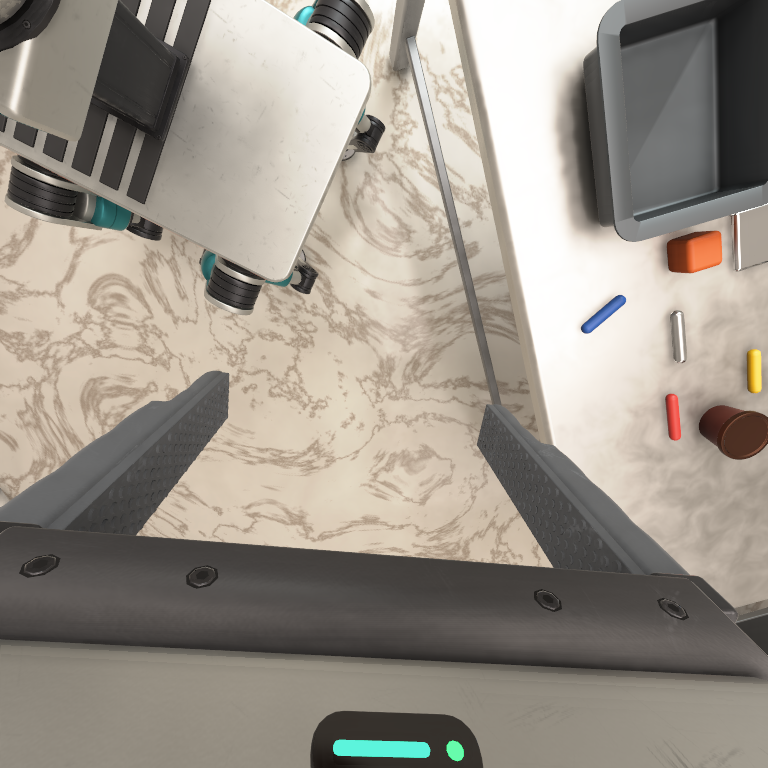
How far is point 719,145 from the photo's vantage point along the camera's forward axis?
0.571 m

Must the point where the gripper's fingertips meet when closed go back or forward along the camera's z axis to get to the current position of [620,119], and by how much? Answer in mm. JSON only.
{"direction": "forward", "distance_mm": 281}

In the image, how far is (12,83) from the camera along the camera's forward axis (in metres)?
0.303

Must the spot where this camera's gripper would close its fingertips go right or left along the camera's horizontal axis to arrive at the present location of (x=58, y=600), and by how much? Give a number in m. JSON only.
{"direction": "left", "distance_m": 0.033}

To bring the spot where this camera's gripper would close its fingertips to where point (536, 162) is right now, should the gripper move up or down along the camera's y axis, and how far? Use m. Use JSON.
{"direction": "up", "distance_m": 0.325}

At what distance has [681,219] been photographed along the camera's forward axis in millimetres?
528

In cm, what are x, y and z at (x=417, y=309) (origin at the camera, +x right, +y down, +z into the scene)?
(11.6, -25.7, 140.5)

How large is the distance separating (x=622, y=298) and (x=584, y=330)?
0.232ft

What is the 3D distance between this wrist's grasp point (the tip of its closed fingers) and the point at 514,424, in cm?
7.6

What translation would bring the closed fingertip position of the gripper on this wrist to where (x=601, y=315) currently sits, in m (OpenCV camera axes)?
(0.348, -0.119, 0.420)

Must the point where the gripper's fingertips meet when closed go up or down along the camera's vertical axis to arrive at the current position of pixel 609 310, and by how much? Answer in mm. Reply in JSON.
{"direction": "up", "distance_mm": 127}

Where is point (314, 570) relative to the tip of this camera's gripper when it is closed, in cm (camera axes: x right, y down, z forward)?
(0.1, 1.9, -13.8)

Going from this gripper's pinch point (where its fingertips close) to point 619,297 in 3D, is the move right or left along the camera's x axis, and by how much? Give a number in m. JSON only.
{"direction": "right", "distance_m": 0.373}

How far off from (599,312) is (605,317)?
0.012 m

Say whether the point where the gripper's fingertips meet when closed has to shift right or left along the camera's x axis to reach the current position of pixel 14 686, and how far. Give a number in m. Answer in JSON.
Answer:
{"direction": "left", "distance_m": 0.029}

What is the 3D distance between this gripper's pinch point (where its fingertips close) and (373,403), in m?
1.298

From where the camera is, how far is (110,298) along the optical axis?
52.84 inches

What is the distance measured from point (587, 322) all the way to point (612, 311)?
3.8 centimetres

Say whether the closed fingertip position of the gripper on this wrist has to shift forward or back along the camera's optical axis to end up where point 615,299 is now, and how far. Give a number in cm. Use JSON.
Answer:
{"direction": "forward", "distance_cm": 41.7}

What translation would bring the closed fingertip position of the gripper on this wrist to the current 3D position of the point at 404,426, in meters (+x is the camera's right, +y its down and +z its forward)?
(0.090, 0.147, 1.332)
